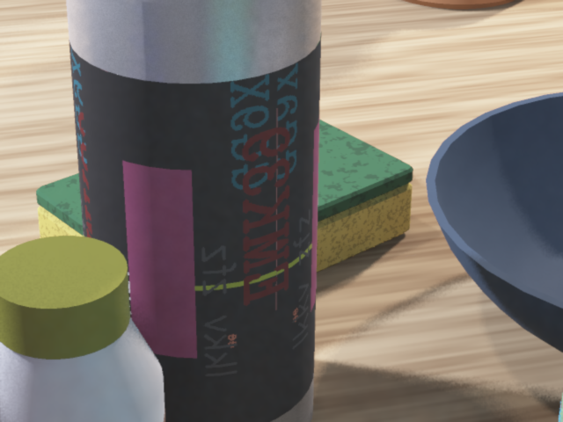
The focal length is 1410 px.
What's the distance from my viewpoint to the spot at pixel column 365, row 46? Roughly is fine. Don't use digits.
Six hundred sixty-four millimetres
What is the depth value of the spot at pixel column 443, row 185? Roughly is fine. Don't use digits.
Four hundred sixty-one millimetres
The spot at pixel column 160, row 33 to the spot at pixel column 365, row 46, how far? Roughly is fine. Don't use digits.
Three hundred forty-five millimetres
depth of the spot at pixel column 213, row 238 relative to the spot at pixel column 89, row 306, how much more
Roughly is fine. Don't use digits.
Sixty millimetres
Estimate the real-world distance between the spot at pixel column 213, row 238 and the spot at pixel column 324, row 107. Roughly is fine. Don't use digits.
Two hundred fifty-seven millimetres
Let me know whether the spot at pixel column 324, row 107 is farther from the camera than 460 millimetres. (yes/no)
Yes
